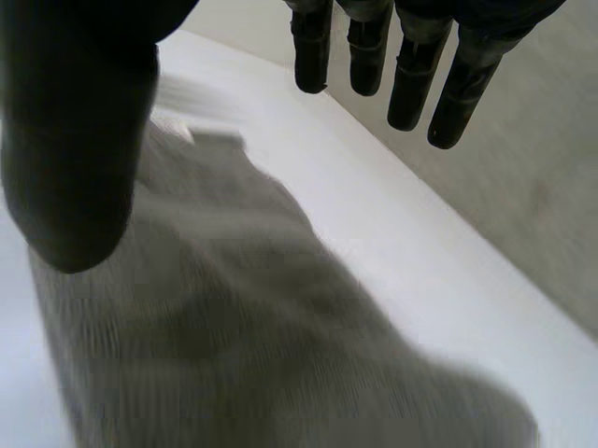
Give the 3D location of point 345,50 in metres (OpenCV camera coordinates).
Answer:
(0.108, -0.372, 0.801)

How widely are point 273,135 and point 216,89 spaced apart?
11.3cm

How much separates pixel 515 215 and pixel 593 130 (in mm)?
151

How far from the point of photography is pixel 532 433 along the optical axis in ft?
0.927

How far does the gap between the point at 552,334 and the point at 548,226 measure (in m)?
0.180

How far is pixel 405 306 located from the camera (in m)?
0.329

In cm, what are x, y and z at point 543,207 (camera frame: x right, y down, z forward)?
(37.0, -2.0, 54.5)

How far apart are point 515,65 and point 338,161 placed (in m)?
0.323

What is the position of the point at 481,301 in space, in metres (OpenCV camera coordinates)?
(0.207, 0.089, 0.407)

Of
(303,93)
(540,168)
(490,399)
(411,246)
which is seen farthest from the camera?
(303,93)

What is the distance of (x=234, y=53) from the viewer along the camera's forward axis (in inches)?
28.17

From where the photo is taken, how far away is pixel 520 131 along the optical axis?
0.563 m

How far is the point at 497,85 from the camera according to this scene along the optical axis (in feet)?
1.917

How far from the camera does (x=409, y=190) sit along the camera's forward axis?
578 millimetres

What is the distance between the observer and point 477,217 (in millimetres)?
612

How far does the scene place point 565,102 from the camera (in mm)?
520

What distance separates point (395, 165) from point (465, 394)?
439 millimetres

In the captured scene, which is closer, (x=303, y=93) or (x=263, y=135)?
(x=263, y=135)

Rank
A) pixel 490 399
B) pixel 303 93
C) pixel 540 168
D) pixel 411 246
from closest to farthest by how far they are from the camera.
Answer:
pixel 490 399 → pixel 411 246 → pixel 540 168 → pixel 303 93

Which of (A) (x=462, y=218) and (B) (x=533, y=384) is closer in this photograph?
(B) (x=533, y=384)

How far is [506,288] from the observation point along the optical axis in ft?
1.548

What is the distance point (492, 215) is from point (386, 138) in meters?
0.249

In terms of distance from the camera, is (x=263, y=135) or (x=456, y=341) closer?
(x=456, y=341)
